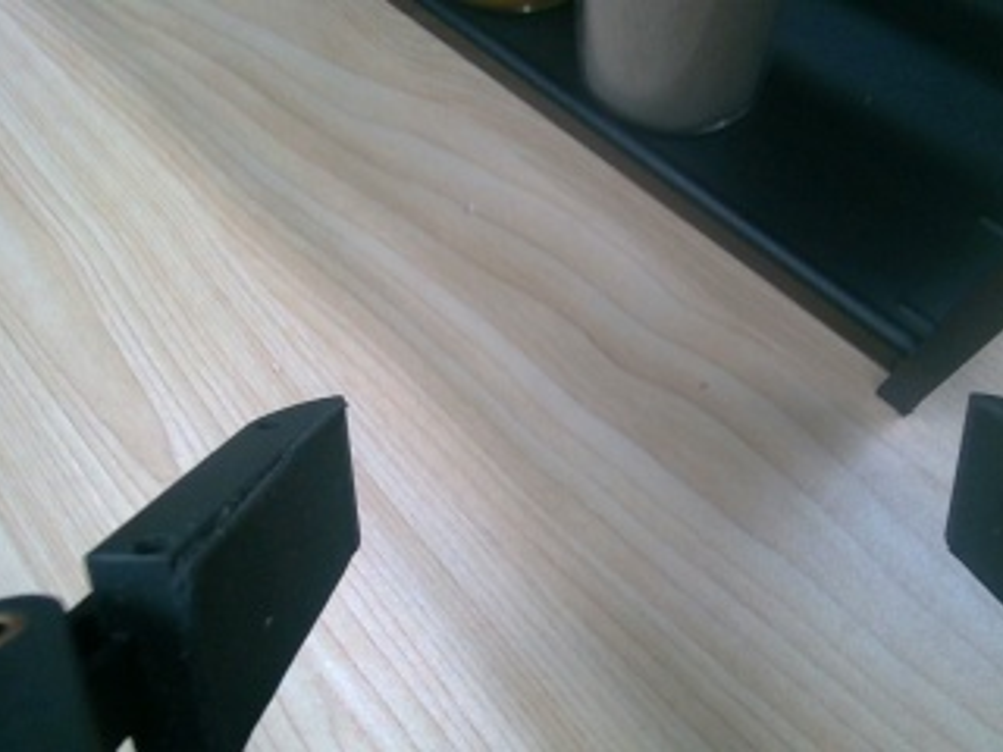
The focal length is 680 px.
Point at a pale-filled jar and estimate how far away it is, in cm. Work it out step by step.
Location: (678, 54)
Endpoints: (581, 67), (763, 67)
Size in the image = 763 − 581 = 182 px
Real size ≈ 5.9 cm
Depth = focal length × real size / size in the image = 680 × 5.9 / 182 = 22.0 cm
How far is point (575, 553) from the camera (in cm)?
17.4
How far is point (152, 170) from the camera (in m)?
0.232
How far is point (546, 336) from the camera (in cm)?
20.0
